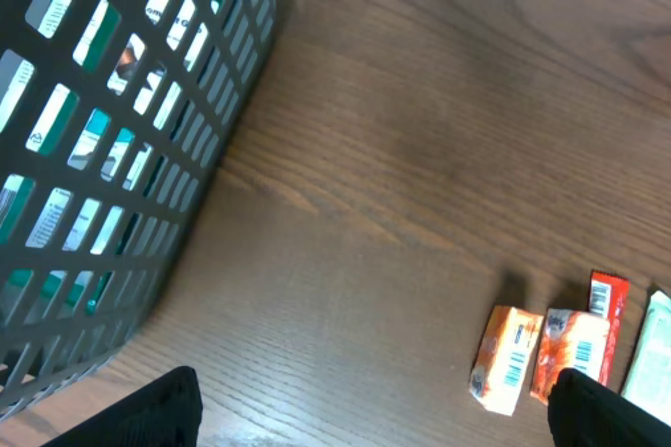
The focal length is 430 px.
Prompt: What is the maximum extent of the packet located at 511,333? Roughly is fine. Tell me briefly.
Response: I'd put the packet located at 511,333 at 7 cm.

